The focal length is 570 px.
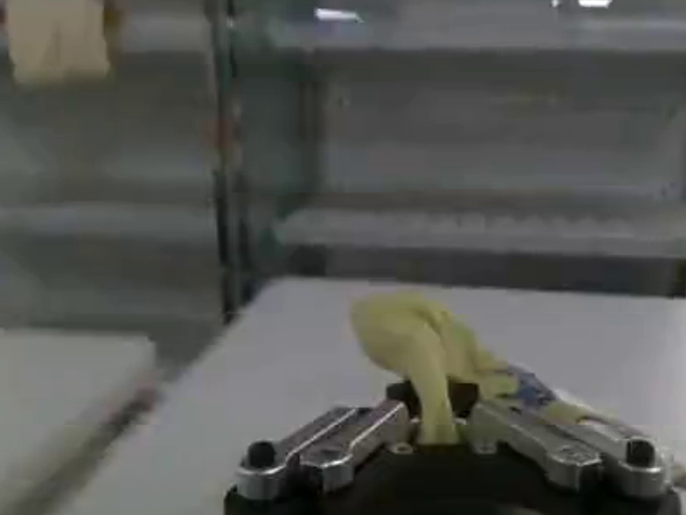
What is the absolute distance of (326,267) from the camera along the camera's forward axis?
1460 millimetres

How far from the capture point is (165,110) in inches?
57.31

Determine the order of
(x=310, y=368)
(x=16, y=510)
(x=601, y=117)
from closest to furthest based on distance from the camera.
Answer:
(x=16, y=510), (x=310, y=368), (x=601, y=117)

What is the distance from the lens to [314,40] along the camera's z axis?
3.325 feet

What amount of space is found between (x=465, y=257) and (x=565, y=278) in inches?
9.82

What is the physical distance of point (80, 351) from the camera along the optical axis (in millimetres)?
470

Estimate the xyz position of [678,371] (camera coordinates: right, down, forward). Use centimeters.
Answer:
(25.7, 8.8, 41.5)

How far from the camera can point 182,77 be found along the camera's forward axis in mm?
1424

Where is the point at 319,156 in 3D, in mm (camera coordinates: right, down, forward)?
(-54, -246, 1412)

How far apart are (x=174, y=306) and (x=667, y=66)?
4.452 feet

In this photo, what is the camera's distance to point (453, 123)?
1335 millimetres

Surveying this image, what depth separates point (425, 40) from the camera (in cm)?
96.7

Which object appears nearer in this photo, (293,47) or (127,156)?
(293,47)

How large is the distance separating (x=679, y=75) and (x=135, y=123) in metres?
1.302

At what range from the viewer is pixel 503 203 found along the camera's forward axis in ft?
4.112

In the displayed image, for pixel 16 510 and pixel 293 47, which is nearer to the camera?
pixel 16 510

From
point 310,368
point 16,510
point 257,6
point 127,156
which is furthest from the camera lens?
point 127,156

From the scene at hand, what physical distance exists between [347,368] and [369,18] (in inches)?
43.32

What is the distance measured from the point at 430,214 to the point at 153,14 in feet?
2.766

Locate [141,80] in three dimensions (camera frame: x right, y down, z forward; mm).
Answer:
(-491, -434, 1447)

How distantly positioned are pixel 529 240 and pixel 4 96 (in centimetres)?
134.6

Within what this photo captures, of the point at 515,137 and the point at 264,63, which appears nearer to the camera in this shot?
the point at 264,63

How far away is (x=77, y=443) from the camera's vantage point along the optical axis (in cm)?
37.3
